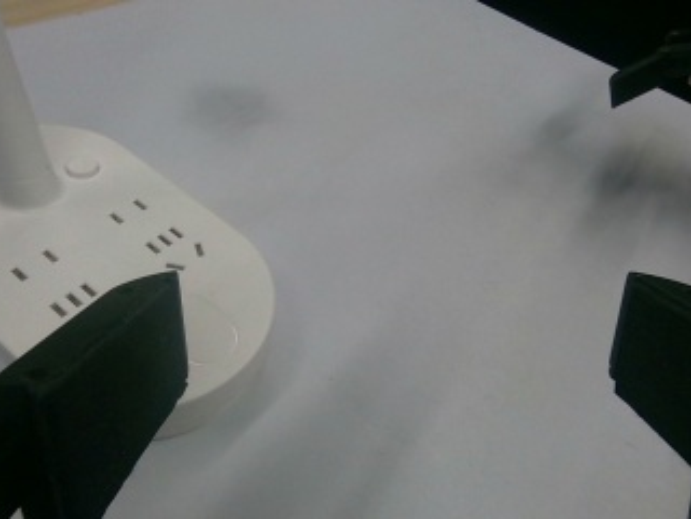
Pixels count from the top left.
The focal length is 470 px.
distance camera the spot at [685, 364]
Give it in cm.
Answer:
around 7.4cm
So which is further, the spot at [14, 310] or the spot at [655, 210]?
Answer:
the spot at [655, 210]
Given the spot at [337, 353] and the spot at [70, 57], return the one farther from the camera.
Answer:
the spot at [70, 57]
